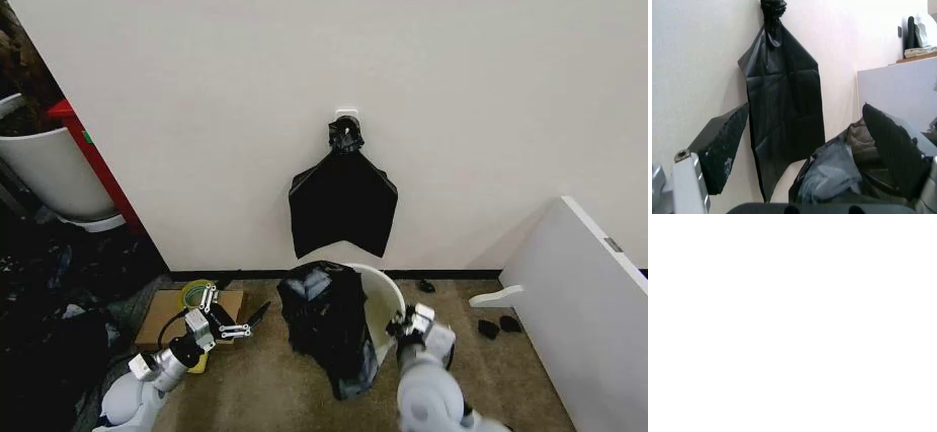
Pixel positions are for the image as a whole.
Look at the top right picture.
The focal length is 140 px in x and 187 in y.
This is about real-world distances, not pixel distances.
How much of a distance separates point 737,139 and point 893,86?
863 mm

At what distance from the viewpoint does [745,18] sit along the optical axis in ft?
1.26

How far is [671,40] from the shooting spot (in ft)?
0.91

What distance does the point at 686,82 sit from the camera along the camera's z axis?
0.963 feet

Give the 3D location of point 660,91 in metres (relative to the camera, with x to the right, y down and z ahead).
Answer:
(-0.249, -0.024, 0.267)

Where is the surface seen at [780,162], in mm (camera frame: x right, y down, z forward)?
(-39, 122, 431)

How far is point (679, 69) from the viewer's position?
0.29 m

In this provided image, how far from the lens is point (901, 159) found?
3.24 inches

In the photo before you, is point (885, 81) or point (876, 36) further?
point (876, 36)

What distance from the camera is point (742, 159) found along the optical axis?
378 millimetres

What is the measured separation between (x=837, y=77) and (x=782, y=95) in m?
0.38

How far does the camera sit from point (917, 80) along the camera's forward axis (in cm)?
67.7

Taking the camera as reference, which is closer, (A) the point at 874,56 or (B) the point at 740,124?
(B) the point at 740,124

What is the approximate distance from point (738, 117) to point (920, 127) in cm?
89.3

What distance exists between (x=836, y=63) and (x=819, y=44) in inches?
5.79

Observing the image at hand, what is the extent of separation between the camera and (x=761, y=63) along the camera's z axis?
1.285 ft

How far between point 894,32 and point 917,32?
1.078ft

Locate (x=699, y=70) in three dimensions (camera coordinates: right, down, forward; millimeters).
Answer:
(-203, -62, 310)

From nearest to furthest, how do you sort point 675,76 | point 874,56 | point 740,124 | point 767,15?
point 740,124
point 675,76
point 767,15
point 874,56

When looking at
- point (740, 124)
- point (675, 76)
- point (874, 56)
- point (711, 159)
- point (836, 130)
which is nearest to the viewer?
point (711, 159)

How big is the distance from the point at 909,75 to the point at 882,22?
756mm

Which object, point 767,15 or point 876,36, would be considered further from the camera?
point 876,36

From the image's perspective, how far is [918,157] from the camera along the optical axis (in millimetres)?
72
